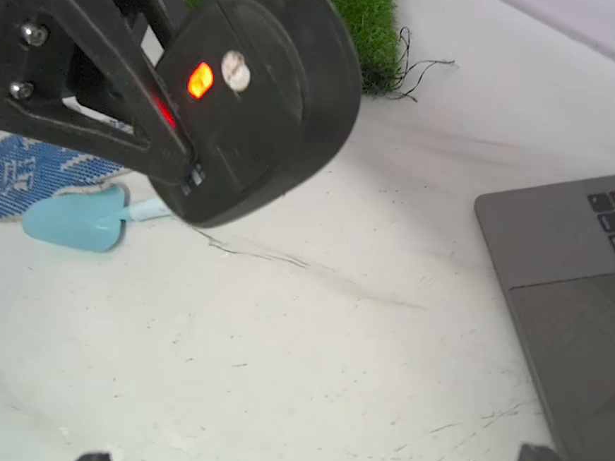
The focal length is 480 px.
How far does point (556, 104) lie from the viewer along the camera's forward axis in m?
0.473

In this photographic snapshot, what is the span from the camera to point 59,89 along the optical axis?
0.559 feet

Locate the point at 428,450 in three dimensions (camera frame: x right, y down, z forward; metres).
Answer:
(0.083, 0.139, 0.332)

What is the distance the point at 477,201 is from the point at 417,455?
0.202 m

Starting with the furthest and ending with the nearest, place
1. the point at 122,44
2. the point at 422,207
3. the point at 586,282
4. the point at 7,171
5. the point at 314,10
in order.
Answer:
1. the point at 7,171
2. the point at 422,207
3. the point at 586,282
4. the point at 122,44
5. the point at 314,10

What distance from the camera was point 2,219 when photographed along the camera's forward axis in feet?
1.559

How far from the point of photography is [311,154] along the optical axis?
0.435 feet

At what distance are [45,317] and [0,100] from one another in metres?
0.302

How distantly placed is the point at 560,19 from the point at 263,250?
0.434m

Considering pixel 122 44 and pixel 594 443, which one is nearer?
pixel 122 44

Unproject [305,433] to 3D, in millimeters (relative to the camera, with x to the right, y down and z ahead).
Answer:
(-1, 134, 346)

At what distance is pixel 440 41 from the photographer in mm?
539

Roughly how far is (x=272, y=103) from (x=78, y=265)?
1.227 ft

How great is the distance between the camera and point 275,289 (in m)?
0.405

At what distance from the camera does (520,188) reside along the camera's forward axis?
428 millimetres

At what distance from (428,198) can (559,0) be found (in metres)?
0.305

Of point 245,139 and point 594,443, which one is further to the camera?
point 594,443

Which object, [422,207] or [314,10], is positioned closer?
[314,10]

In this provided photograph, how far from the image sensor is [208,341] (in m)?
0.389

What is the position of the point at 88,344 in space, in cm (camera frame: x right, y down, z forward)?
(-18.1, 8.7, 40.0)

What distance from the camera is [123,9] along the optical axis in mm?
177

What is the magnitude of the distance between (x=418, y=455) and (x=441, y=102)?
319 mm

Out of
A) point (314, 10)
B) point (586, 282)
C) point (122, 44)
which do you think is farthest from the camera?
point (586, 282)
